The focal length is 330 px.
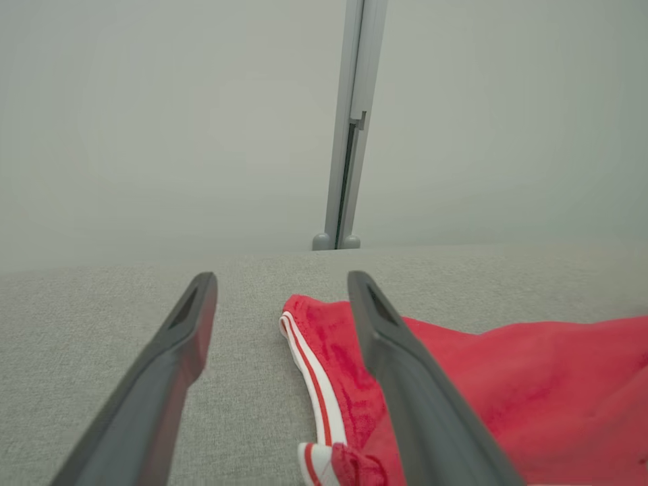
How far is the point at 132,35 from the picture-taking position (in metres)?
0.522

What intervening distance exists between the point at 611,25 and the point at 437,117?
0.385 metres

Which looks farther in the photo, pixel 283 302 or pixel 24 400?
pixel 283 302

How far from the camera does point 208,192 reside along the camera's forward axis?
26.45 inches

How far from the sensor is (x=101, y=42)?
0.515 meters

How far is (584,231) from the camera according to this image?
93.2 cm

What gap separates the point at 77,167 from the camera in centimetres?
58.7

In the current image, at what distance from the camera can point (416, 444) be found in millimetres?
63

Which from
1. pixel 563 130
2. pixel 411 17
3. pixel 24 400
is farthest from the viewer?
pixel 563 130

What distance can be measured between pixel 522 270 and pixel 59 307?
0.516 metres

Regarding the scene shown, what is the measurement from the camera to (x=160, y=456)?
5.9 centimetres

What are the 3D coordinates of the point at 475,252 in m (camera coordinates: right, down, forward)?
(0.207, 0.013, 0.472)

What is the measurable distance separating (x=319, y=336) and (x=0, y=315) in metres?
0.308

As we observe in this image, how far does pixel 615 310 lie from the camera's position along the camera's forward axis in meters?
0.349

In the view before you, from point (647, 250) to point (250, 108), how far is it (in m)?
0.694

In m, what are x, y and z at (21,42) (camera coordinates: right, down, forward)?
(-0.491, -0.329, 0.483)

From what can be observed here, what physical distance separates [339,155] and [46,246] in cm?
65.3

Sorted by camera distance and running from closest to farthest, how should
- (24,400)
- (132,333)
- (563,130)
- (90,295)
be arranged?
(24,400) → (132,333) → (90,295) → (563,130)

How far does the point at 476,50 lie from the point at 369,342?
0.744 metres

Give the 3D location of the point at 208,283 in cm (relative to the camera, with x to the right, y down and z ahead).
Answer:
(-3.3, 1.2, 9.3)

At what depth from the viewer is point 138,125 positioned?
0.583 m

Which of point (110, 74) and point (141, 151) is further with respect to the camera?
point (141, 151)
